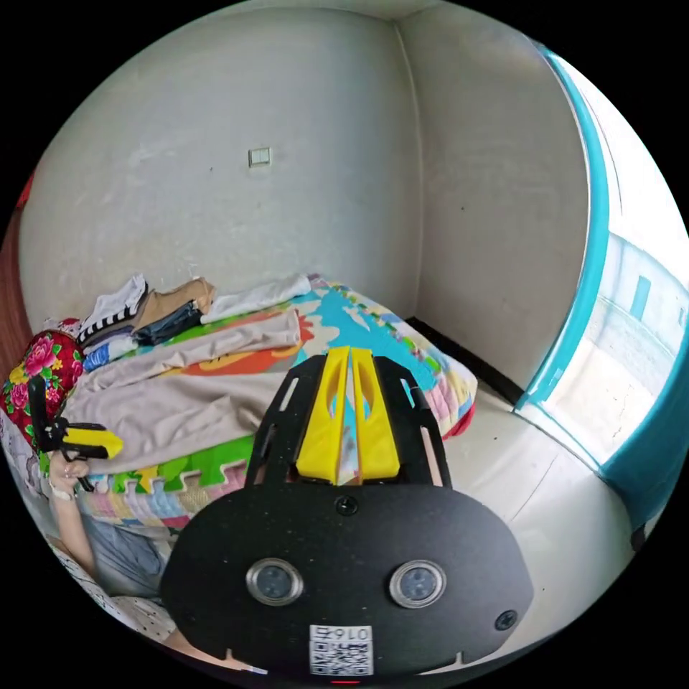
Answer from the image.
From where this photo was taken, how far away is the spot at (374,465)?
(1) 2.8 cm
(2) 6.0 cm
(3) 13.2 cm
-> (2) 6.0 cm
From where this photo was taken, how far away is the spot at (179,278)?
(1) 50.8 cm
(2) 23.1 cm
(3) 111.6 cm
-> (3) 111.6 cm
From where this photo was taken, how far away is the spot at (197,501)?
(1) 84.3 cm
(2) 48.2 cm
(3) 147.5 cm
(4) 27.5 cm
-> (4) 27.5 cm
